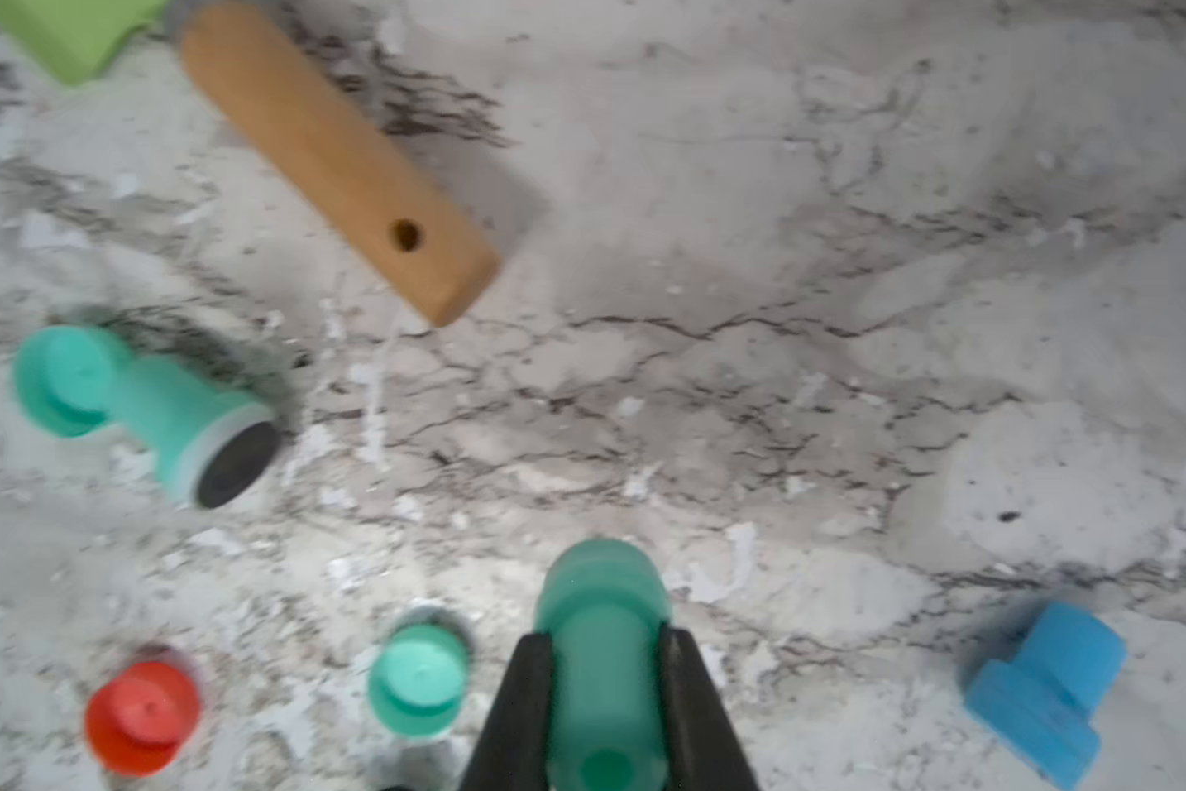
Operator: Scanning the picture left to right like English text, which would you reach first, the red cap at (141, 715) or the teal cap at (423, 667)?
Robot: the red cap
Operator: Suppose a detector swapped the horizontal pixel positions of the teal cap at (423, 667) and the red cap at (141, 715), with x growing rightward. Would the x-value it gives the red cap at (141, 715) be too large or too small?
Robot: too large
